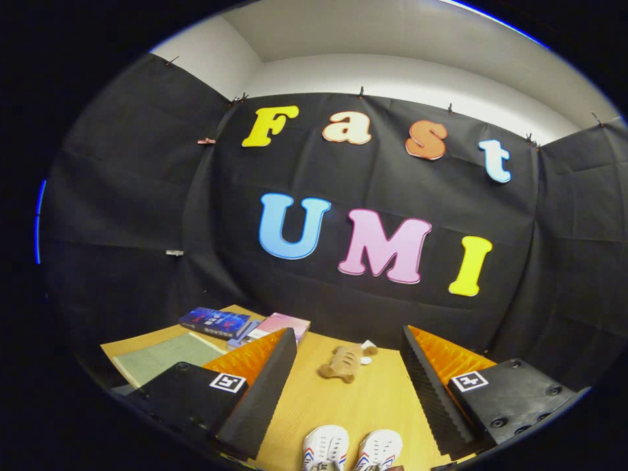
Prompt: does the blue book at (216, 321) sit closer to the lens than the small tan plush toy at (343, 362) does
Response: no

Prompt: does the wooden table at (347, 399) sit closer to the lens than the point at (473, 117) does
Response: yes

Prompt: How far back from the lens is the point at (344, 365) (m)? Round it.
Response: Around 0.54 m.

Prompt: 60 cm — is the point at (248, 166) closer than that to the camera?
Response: no

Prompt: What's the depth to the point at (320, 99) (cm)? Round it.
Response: Somewhere near 102 cm.

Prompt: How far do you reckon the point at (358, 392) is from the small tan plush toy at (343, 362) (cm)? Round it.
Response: They're about 13 cm apart.

